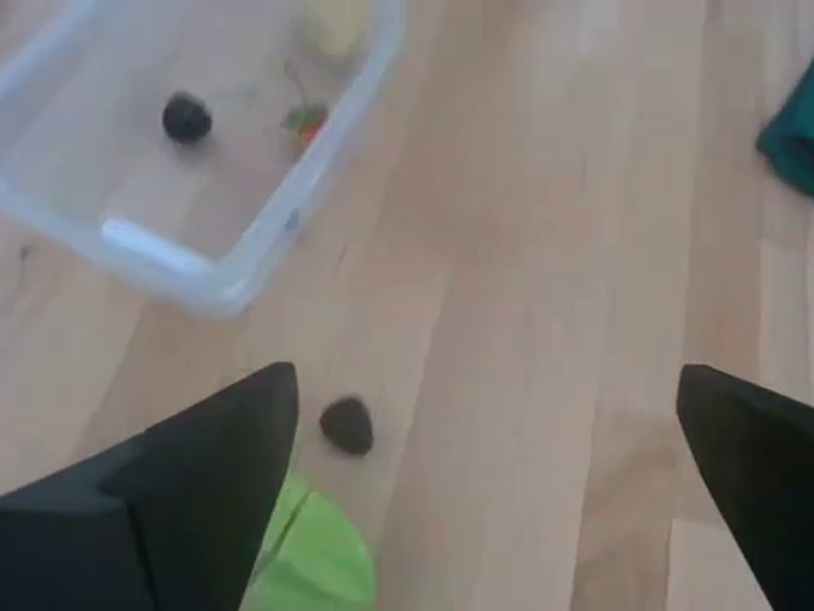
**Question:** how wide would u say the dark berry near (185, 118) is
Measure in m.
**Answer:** 0.025 m or so.

